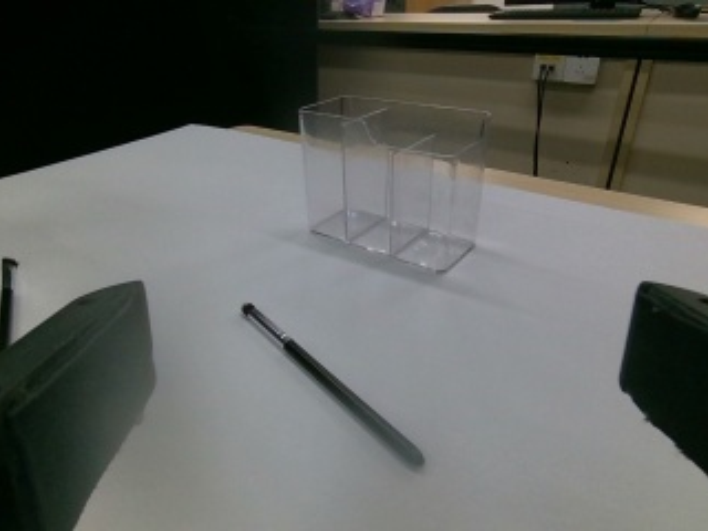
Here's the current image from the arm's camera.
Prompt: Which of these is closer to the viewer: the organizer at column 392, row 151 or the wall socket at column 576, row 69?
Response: The organizer.

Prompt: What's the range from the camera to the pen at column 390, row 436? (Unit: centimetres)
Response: 21.2 centimetres.

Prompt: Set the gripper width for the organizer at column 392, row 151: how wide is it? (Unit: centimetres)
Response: 13.3 centimetres.

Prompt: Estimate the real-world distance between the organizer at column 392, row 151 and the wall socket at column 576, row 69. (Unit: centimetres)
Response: 126.3 centimetres.

